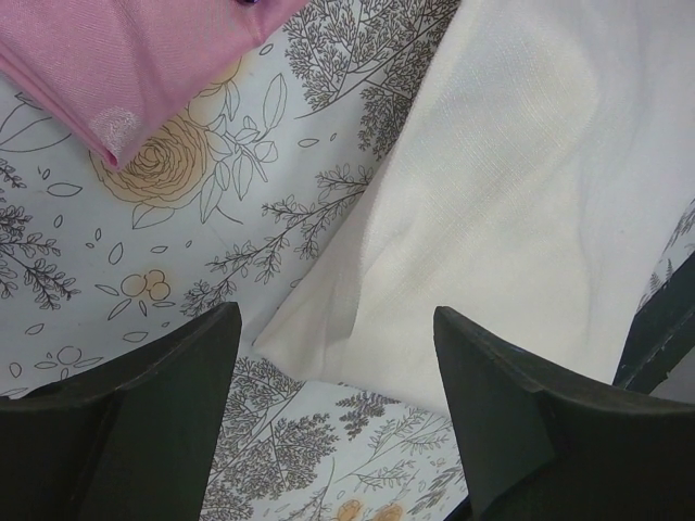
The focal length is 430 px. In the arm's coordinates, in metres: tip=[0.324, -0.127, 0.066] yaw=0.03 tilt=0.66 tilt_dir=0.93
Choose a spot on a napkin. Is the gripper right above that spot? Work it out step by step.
Napkin: at (522, 185)
Spot straight below the gripper: (288, 268)
Gap right in the picture ≈ 0.102 m
Gap up in the picture ≈ 0.035 m
Picture right, in the arm's axes = (cos(yaw), sin(yaw)) = (cos(0.03), sin(0.03)) = (1.000, 0.030)
Picture up, in the arm's axes = (-sin(yaw), cos(yaw)) = (-0.030, 1.000)
Move = gap right × picture right + gap up × picture up = 0.102 × (1.000, 0.030) + 0.035 × (-0.030, 1.000) = (0.101, 0.038) m
Target = tip + move = (0.324, -0.127) + (0.101, 0.038) = (0.425, -0.089) m
Length of the move = √(0.101² + 0.038²) = 0.108 m
Lined up (within 0.02 m)? 0.108 ≥ 0.02, so no
